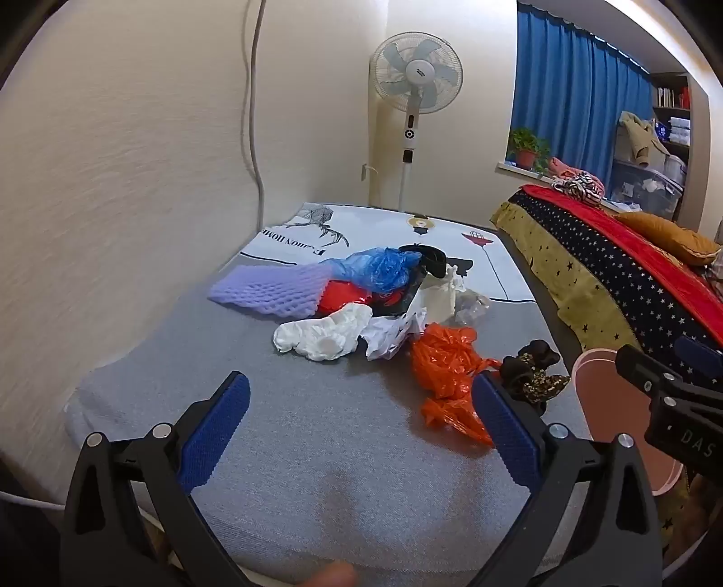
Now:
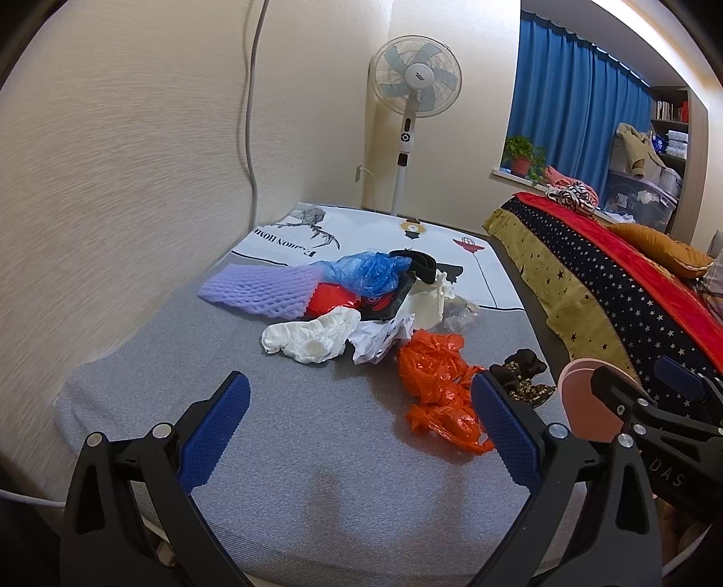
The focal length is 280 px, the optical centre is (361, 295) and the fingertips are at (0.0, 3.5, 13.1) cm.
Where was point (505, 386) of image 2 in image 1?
[518, 379]
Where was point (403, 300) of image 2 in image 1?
[414, 295]
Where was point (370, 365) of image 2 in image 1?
[383, 360]
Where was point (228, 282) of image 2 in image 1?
[237, 283]
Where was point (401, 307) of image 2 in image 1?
[412, 301]
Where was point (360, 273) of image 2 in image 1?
[370, 270]
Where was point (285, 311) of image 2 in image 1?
[296, 310]
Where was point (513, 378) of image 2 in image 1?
[527, 370]
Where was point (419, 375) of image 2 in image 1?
[432, 368]
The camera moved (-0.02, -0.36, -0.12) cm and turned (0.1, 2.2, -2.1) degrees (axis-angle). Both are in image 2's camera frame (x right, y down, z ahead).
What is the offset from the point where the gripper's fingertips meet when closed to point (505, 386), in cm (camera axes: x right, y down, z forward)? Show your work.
Same point in image 1: (518, 379)
Lens distortion: too large to triangulate
Estimated depth ≈ 22.0 cm
Right of the camera ≈ 13.1 cm
Down from the camera ≈ 8.3 cm
Offset = (right, down, depth) − fingertips = (13.1, 8.3, 22.0) − (0.0, 3.5, 13.1) = (13.1, 4.8, 8.9) cm
Is that point where the fingertips would close? no
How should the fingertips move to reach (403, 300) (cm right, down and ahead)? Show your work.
Same point in image 1: (414, 295)
Lens distortion: small
With the camera's turn undone = (414, 295) rotated by (-0.1, -2.2, 2.1) degrees = (403, 297)
Parallax in y = 297 − 300 = -3 px, too small to triangulate
Estimated depth ≈ 32.3 cm
Right of the camera = (x − centre x) × depth / focal length = (403 − 361) × 32.3 / 280 = 4.8 cm
Down from the camera = (y − centre y) × depth / focal length = (300 − 295) × 32.3 / 280 = 0.6 cm
Offset = (right, down, depth) − fingertips = (4.8, 0.6, 32.3) − (0.0, 3.5, 13.1) = (4.8, -2.9, 19.2) cm
Is that point where the fingertips would close? no
